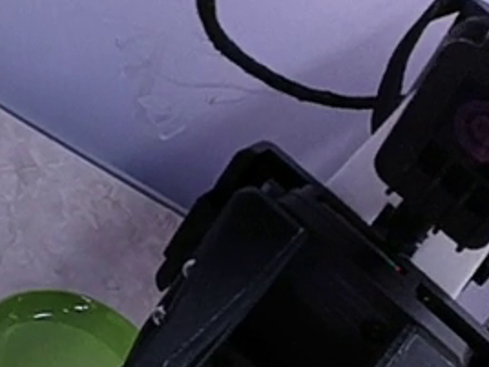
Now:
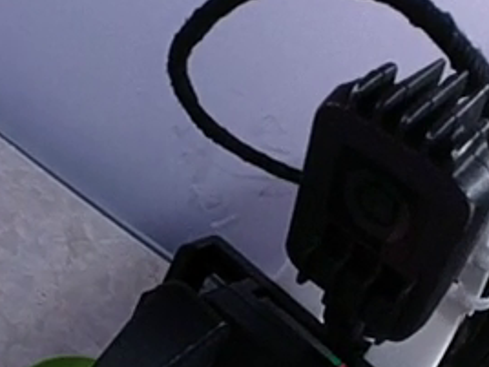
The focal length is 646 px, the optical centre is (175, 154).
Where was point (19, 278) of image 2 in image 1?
out of view
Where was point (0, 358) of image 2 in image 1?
out of view
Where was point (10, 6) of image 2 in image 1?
out of view
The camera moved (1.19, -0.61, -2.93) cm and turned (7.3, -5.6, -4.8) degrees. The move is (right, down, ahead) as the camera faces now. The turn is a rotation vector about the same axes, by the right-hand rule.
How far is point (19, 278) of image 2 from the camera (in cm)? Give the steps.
Match in image 1: out of view, so can't triangulate
Depth by eye ≈ 57.8 cm
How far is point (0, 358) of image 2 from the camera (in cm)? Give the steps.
Match in image 1: out of view, so can't triangulate
Depth by eye ≈ 49.0 cm
